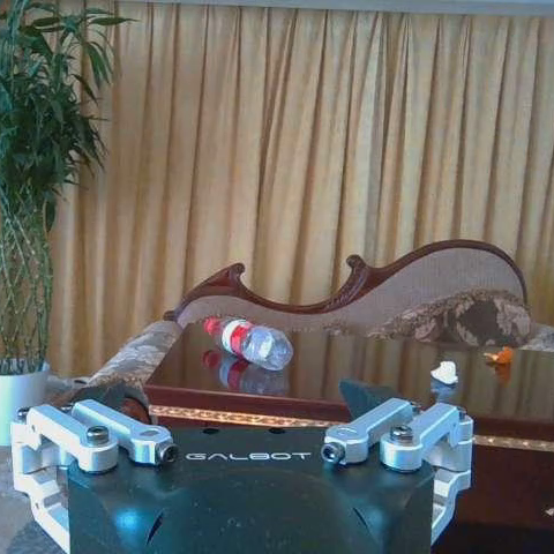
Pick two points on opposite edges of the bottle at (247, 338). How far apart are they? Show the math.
True size ≈ 5.7 cm
Endpoints: (240, 356), (254, 324)
Apparent size = √((254 − 240)² + (356 − 324)²) = 35 px
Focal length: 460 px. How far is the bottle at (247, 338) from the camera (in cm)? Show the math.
Depth = focal length × true size / apparent size = 460 × 5.7 / 35 = 74.9 cm
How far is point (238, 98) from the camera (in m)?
2.653
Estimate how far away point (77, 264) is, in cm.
276.0
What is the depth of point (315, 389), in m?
0.644
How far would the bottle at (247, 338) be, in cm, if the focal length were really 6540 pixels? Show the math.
Depth = focal length × true size / apparent size = 6540 × 5.7 / 35 = 1065.1 cm
